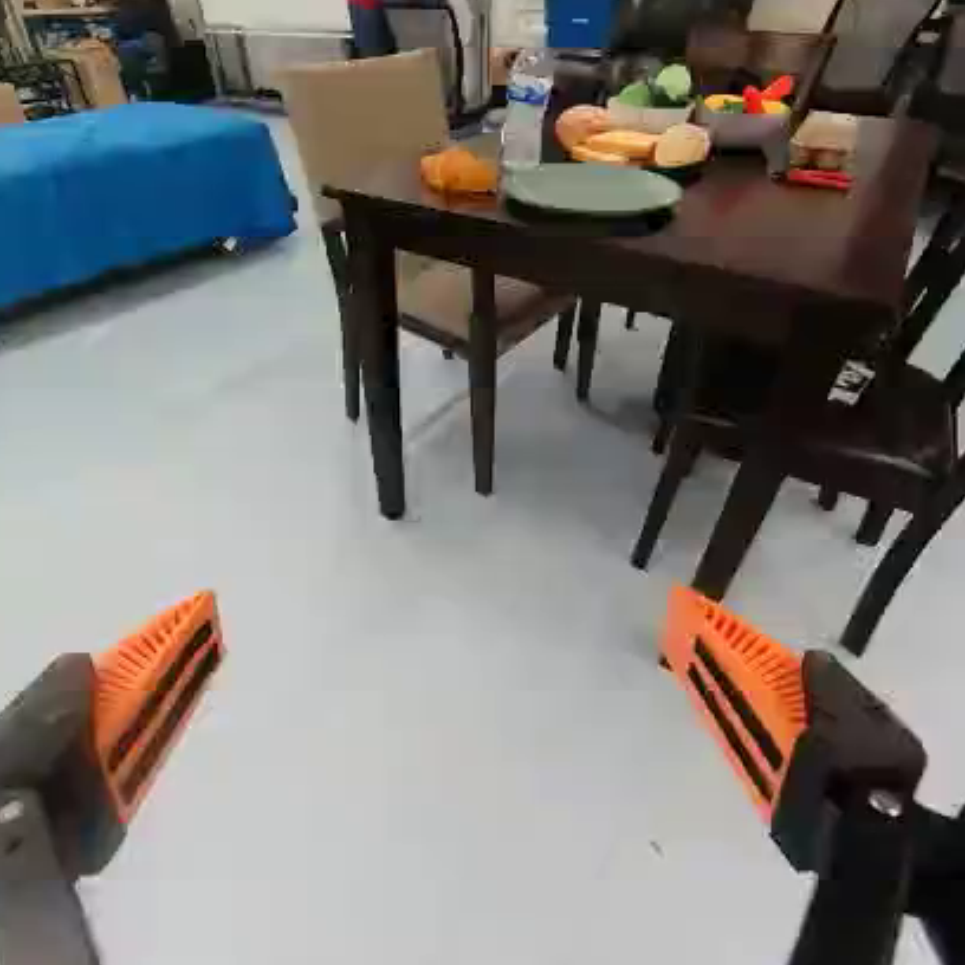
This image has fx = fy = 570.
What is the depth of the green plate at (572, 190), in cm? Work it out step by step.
Real size ≈ 25.5 cm
Edges: (504, 190), (682, 190)
Size in the image = 682 - 504 = 178 px
Distance from the camera = focal length × real size / size in the image = 570 × 25.5 / 178 = 81.7 cm
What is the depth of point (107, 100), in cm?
542.3
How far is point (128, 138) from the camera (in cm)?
205.2
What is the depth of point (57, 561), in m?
1.313
